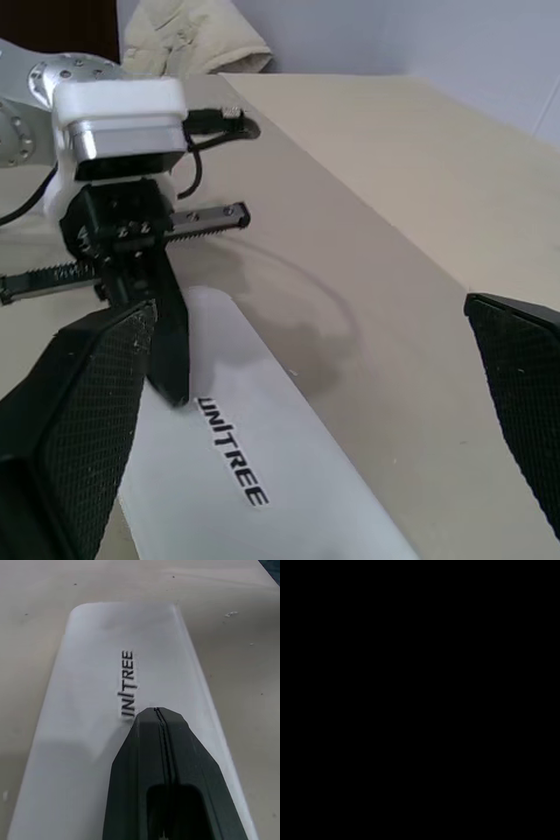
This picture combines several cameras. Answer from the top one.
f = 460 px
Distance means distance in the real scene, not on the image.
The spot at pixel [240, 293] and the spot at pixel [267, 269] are 3.5 cm apart.
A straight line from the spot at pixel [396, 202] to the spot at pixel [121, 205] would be 30.7 cm long.
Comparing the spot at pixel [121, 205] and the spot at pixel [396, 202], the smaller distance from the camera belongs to the spot at pixel [121, 205].
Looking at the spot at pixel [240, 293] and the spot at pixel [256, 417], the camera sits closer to the spot at pixel [256, 417].
